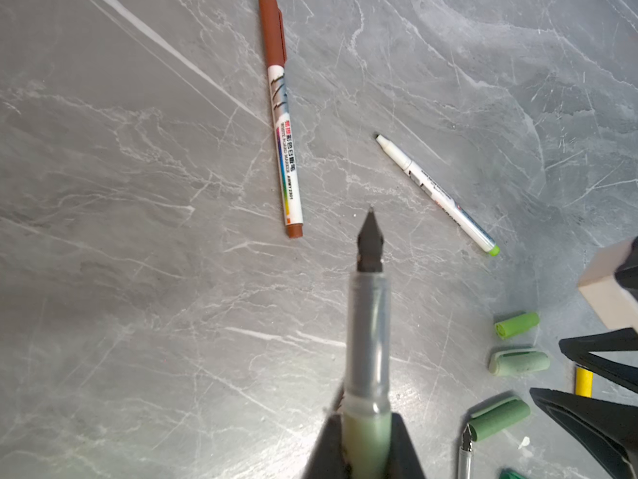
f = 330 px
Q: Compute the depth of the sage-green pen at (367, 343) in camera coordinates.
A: 7.3 cm
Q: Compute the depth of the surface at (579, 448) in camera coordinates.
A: 26.0 cm
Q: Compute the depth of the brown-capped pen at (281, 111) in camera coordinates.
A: 20.7 cm
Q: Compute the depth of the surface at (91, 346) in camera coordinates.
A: 18.0 cm
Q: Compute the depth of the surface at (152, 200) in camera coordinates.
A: 19.3 cm
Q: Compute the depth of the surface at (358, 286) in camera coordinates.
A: 7.5 cm
